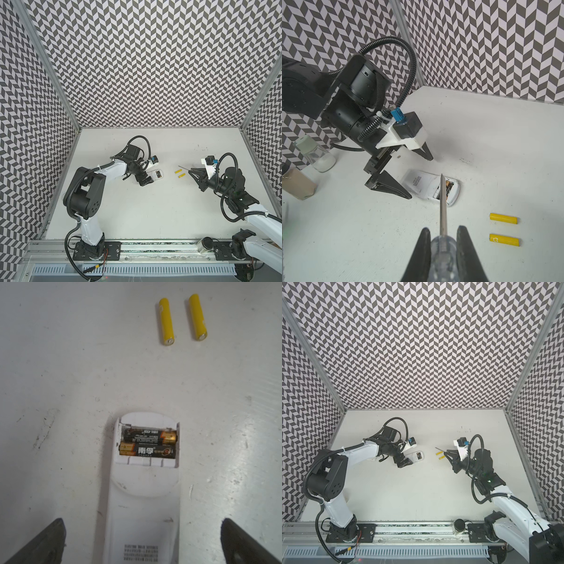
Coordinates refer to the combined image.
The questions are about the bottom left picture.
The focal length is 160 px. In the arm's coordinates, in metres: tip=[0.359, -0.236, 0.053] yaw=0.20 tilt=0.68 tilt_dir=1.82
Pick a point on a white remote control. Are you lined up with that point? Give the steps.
White remote control: at (143, 496)
Going straight down, the gripper lands at: (140, 517)
Offset right in the image ~ 0.002 m
Offset up in the image ~ 0.014 m
Image right, in the arm's axes = (cos(yaw), sin(yaw)) = (cos(0.20), sin(0.20)) = (0.980, 0.199)
Image up, in the arm's axes = (-sin(yaw), cos(yaw)) = (-0.199, 0.980)
Move = offset right * image right + offset up * image up = 0.002 * (0.980, 0.199) + 0.014 * (-0.199, 0.980) = (-0.001, 0.014) m
Goal = tip + move = (0.359, -0.236) + (-0.001, 0.014) = (0.358, -0.222) m
Length of the move = sqrt((-0.001)**2 + 0.014**2) = 0.014 m
Lined up (within 0.02 m)? 0.014 < 0.02, so yes
